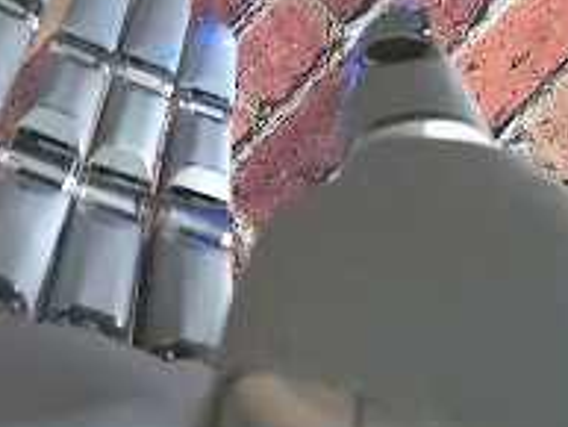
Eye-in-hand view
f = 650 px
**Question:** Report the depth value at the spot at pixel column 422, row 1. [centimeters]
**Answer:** I'd estimate 56.2 centimeters.

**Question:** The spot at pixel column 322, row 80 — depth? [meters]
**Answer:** Estimated at 0.563 meters.

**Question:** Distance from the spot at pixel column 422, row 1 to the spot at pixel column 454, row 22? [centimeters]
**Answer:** Approximately 3.0 centimeters.

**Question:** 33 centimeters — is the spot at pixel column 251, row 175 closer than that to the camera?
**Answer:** No.

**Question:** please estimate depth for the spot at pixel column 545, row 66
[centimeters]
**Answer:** Maybe 57.2 centimeters.

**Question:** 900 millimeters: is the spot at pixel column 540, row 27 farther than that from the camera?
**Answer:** No.

